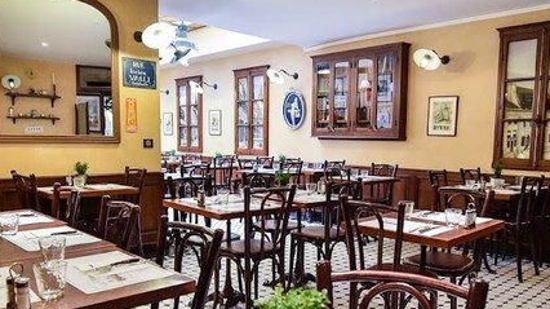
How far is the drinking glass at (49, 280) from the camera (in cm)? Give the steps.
Opposite edges: (49, 261), (49, 301)
Real size ≈ 12.4 cm
Size in the image = 301 − 261 = 40 px
Focal length ≈ 510 px
Distance from the camera = focal length × real size ÷ size in the image = 510 × 12.4 ÷ 40 = 158.1 cm
